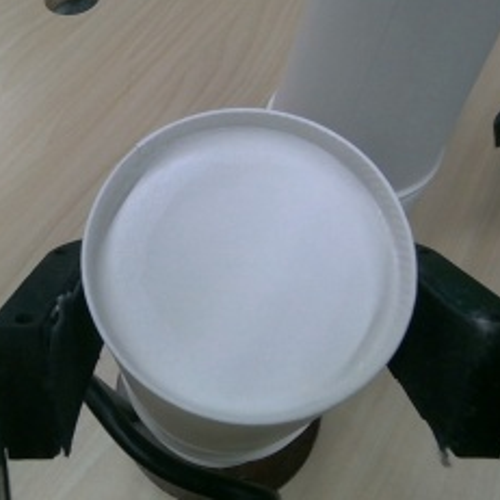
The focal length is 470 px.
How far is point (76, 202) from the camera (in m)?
0.312
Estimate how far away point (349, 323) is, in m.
0.074
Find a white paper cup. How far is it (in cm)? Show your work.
Position in the image: (247, 254)
Endpoints: (106, 346), (397, 200)
Size in the image = sqrt((397 - 106)^2 + (346 - 200)^2) = 326 px
Real size: about 5.4 cm
Distance = focal length * real size / size in the image = 470 * 5.4 / 326 = 7.8 cm
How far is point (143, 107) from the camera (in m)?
0.350
